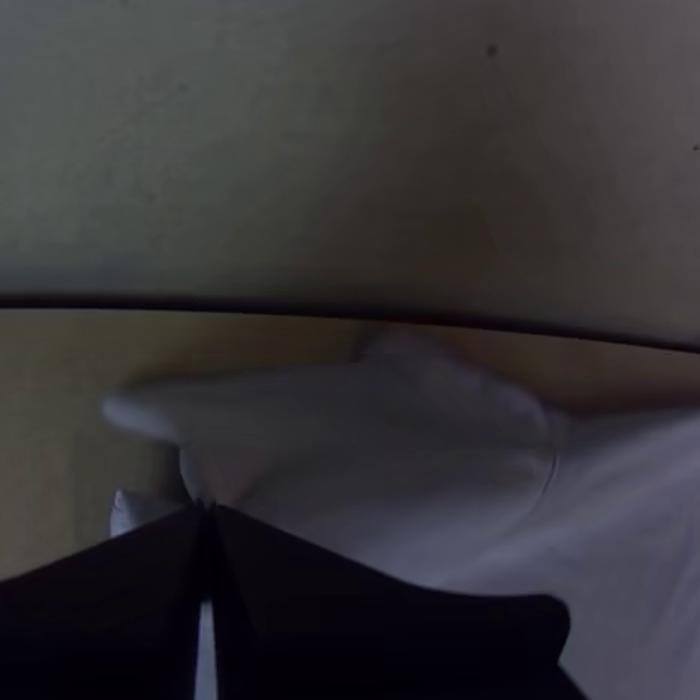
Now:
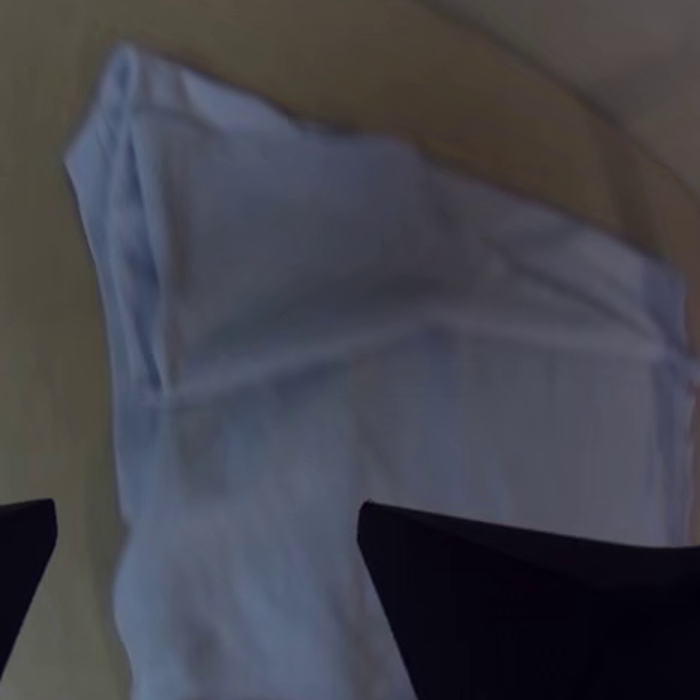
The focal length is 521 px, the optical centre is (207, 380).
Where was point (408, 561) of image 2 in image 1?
on the gripper
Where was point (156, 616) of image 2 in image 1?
out of view
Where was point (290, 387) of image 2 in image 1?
out of view
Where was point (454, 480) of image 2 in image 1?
out of view
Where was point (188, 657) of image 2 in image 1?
out of view
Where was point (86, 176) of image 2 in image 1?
out of view
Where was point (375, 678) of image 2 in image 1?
out of view
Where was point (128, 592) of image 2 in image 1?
out of view
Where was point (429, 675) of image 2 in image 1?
on the gripper
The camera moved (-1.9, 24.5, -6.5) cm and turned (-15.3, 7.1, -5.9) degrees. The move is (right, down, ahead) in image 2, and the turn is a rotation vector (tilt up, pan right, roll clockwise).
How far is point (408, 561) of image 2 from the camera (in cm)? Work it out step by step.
In image 1: it moves with the camera, so can't triangulate
Depth by eye ≈ 8.4 cm
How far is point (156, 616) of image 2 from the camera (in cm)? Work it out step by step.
In image 1: out of view, so can't triangulate
Depth by eye ≈ 19.8 cm
